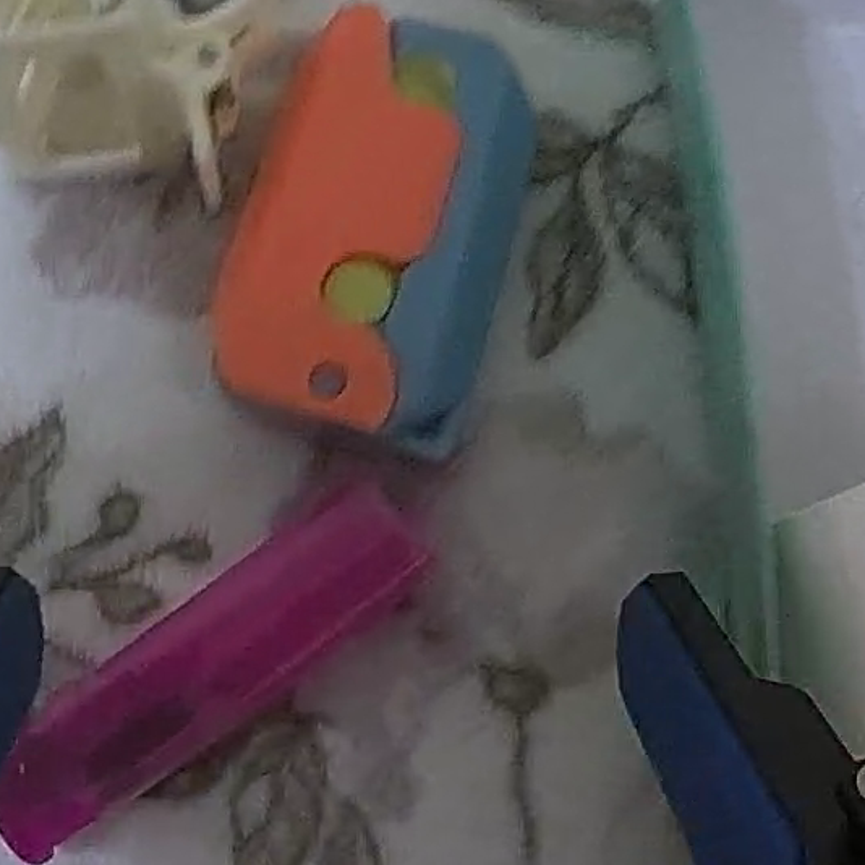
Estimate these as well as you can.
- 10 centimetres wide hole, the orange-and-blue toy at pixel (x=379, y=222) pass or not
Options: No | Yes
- Yes
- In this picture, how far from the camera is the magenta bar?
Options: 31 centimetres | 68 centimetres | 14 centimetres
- 14 centimetres
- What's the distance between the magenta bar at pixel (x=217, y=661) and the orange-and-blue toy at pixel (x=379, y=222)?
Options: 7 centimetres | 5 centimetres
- 7 centimetres
